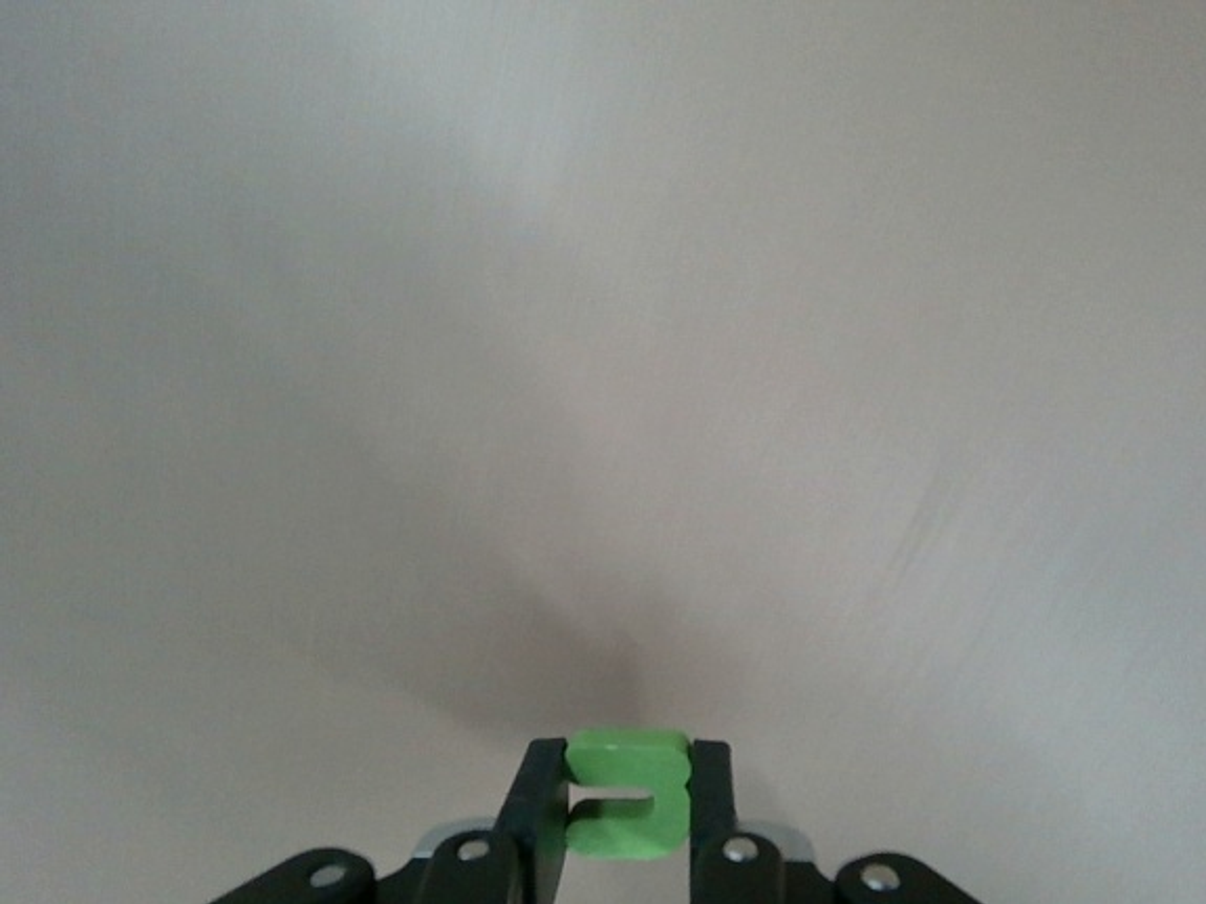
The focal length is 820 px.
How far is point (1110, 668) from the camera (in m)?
0.18
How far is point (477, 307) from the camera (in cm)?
17.7
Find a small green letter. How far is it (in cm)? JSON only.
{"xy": [632, 760], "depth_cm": 15.2}
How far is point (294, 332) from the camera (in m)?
0.18
